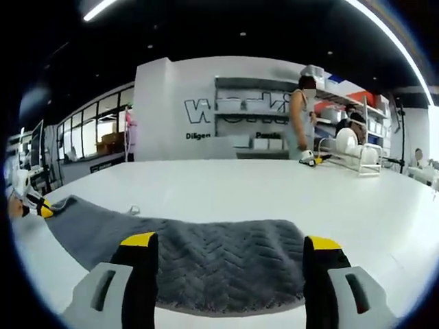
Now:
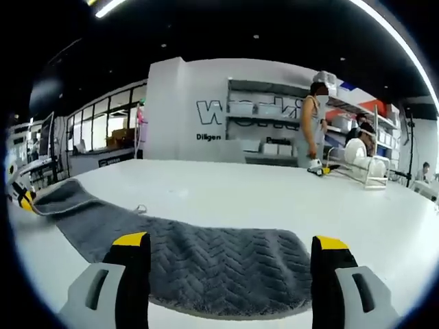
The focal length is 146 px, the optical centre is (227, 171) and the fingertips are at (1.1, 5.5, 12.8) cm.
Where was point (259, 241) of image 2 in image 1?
[257, 233]
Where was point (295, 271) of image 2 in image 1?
[297, 260]
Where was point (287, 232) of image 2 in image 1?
[285, 222]
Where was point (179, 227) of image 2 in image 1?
[173, 225]
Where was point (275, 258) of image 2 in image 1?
[275, 249]
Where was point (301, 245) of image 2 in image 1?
[301, 234]
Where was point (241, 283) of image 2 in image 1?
[243, 277]
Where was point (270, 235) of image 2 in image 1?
[267, 226]
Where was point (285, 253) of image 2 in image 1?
[285, 243]
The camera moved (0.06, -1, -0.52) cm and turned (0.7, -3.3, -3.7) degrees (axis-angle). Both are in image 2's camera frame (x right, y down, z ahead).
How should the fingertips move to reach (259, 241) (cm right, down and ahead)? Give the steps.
Match in image 1: (257, 233)
Lens distortion: small
With the camera's turn undone = (257, 233) rotated by (-0.7, 3.3, 3.7) degrees = (262, 238)
Shift in x = 262 - 259 = 3 px, too small to triangulate
Depth by eye ≈ 21.9 cm
Right of the camera ≈ 5.4 cm
Down from the camera ≈ 11.7 cm
Offset = (right, down, depth) - fingertips = (5.4, 11.7, 21.9) - (1.1, 5.5, 12.8) = (4.3, 6.2, 9.1) cm
Would the fingertips close on that exact spot? no
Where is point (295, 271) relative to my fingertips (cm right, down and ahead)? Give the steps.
Match in image 1: (297, 260)
Lens distortion: too large to triangulate
Depth by eye ≈ 14.7 cm
Right of the camera ≈ 9.2 cm
Down from the camera ≈ 13.5 cm
Offset = (right, down, depth) - fingertips = (9.2, 13.5, 14.7) - (1.1, 5.5, 12.8) = (8.1, 8.0, 1.9) cm
Would the fingertips close on that exact spot? no
